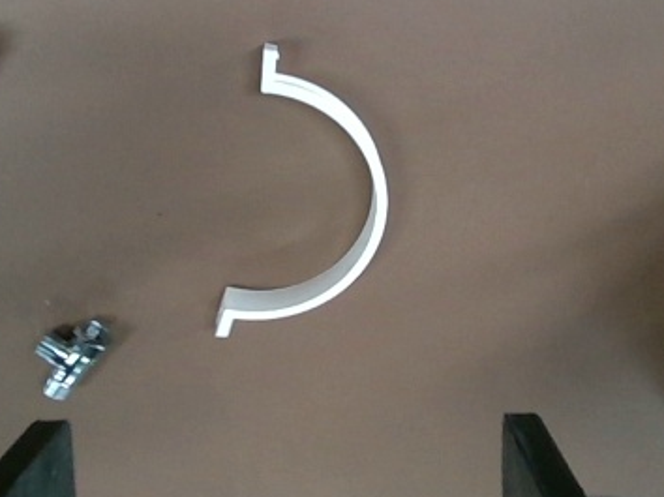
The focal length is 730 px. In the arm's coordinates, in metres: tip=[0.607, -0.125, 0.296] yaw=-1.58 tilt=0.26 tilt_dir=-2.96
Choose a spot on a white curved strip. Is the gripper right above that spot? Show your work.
White curved strip: pixel (246, 304)
Where the gripper would land: (295, 96)
Offset right in the picture ≈ -0.037 m
Offset up in the picture ≈ -0.136 m
Picture right, in the arm's axes = (cos(yaw), sin(yaw)) = (cos(-1.58), sin(-1.58)) = (-0.009, -1.000)
Picture up, in the arm's axes = (-sin(yaw), cos(yaw)) = (1.000, -0.009)
Move = offset right × picture right + offset up × picture up = -0.037 × (-0.009, -1.000) + (-0.136) × (1.000, -0.009) = (-0.136, 0.038) m
New position = tip + move = (0.607, -0.125) + (-0.136, 0.038) = (0.471, -0.087) m
Distance to move = √((-0.136)² + 0.038²) = 0.141 m
Lined up (within 0.02 m)? 0.141 ≥ 0.02, so no
